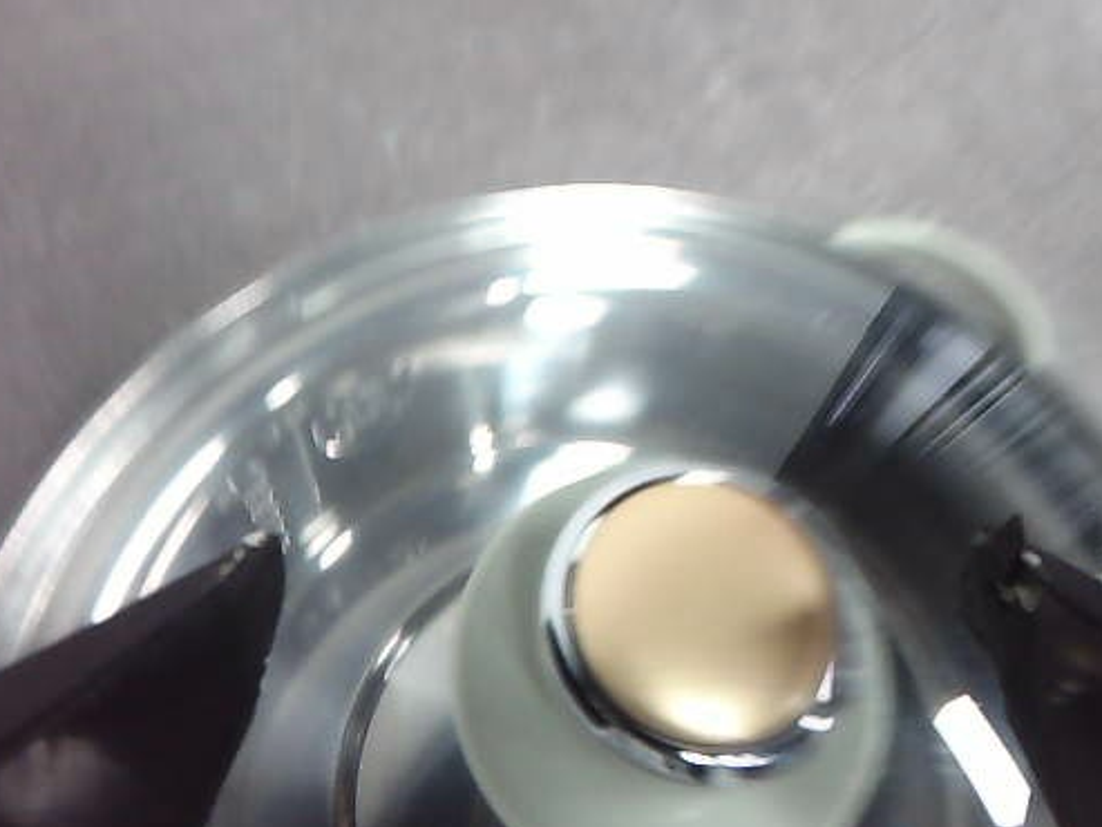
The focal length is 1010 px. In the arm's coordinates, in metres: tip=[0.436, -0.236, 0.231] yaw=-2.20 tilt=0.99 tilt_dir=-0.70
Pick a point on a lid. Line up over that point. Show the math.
Lid: pixel (481, 356)
Where the gripper would land: (614, 620)
Offset right in the picture ≈ -0.027 m
Offset up in the picture ≈ 0.092 m
Picture right, in the arm's axes = (cos(yaw), sin(yaw)) = (cos(-2.20), sin(-2.20)) = (-0.589, -0.808)
Picture up, in the arm's axes = (-sin(yaw), cos(yaw)) = (0.808, -0.589)
Move = offset right × picture right + offset up × picture up = -0.027 × (-0.589, -0.808) + 0.092 × (0.808, -0.589) = (0.090, -0.032) m
Goal = tip + move = (0.436, -0.236) + (0.090, -0.032) = (0.526, -0.268) m
Length of the move = √(0.090² + (-0.032)²) = 0.096 m
Lined up before the move (within 0.02 m)? 0.096 ≥ 0.02, so no
